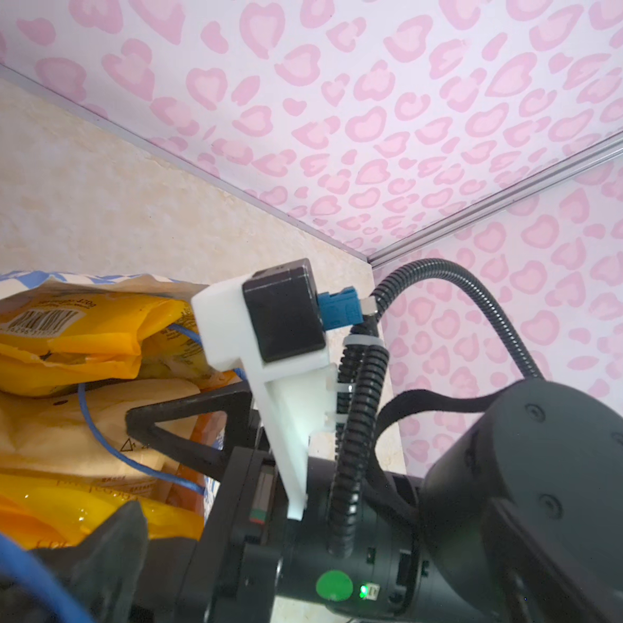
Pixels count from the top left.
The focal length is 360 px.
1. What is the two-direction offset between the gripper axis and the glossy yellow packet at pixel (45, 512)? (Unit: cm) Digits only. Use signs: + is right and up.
[-13, -7]
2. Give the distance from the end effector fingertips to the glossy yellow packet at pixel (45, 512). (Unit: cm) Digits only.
15
